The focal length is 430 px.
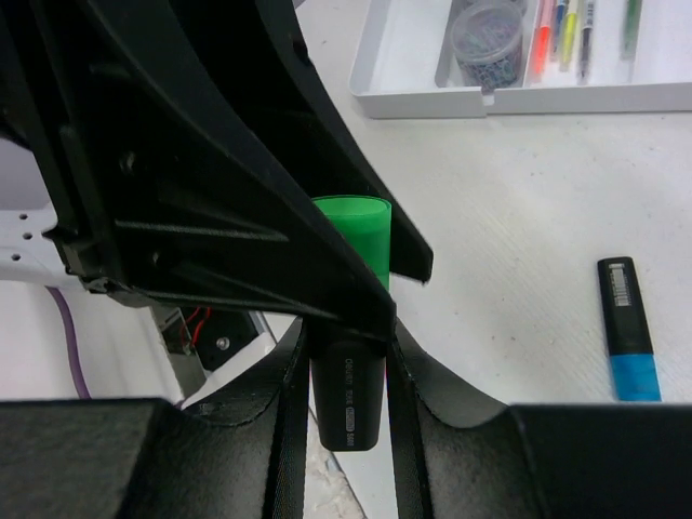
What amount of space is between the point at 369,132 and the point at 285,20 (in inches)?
13.09

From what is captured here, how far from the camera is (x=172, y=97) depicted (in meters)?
0.090

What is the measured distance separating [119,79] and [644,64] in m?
0.412

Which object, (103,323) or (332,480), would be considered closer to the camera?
(332,480)

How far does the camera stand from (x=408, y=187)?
41.8 cm

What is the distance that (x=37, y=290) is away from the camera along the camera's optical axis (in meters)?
0.604

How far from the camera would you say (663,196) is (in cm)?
32.8

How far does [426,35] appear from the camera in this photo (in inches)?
17.72

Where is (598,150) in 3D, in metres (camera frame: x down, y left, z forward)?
(-0.097, -0.206, 0.355)

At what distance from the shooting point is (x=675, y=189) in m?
0.326

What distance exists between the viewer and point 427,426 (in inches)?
2.48

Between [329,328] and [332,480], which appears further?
[332,480]

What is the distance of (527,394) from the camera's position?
13.05 inches

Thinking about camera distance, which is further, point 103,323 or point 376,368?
point 103,323

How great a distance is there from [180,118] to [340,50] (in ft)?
1.516

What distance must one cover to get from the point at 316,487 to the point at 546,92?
1.288 feet

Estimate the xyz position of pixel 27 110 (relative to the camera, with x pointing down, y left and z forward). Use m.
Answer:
(-0.037, 0.077, 0.099)
